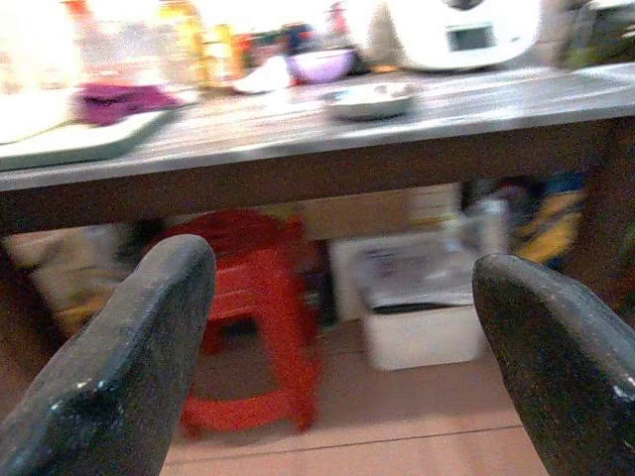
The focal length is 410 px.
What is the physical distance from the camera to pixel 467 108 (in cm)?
60.0

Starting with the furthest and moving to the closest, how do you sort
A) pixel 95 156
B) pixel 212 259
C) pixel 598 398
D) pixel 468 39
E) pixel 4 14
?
pixel 4 14 → pixel 468 39 → pixel 95 156 → pixel 212 259 → pixel 598 398

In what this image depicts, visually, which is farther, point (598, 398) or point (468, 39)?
point (468, 39)

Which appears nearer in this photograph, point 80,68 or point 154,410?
point 154,410

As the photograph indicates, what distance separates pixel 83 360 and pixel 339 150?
507mm

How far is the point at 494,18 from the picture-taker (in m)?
0.869

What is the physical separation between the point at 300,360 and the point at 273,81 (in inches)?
26.35

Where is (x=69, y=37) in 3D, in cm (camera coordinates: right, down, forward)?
(-65.9, -52.8, 104.3)

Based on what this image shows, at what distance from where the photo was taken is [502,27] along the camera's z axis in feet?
2.831

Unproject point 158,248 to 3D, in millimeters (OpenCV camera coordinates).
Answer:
(-37, 2, 90)

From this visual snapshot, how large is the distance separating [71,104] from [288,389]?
72.7cm

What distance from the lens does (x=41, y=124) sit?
66.6 cm

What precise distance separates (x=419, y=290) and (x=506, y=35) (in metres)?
0.596

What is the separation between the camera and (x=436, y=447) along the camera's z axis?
90.4 cm

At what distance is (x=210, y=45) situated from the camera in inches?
40.42

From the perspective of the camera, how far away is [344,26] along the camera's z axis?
3.442 ft

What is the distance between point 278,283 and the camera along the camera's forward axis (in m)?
0.832

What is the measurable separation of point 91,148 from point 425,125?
45.8cm

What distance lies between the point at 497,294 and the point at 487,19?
976 mm

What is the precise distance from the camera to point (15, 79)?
1.073 m

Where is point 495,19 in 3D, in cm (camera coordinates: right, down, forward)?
(38.0, -47.8, 86.8)

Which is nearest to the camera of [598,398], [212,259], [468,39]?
[598,398]

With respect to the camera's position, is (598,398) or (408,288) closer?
(598,398)
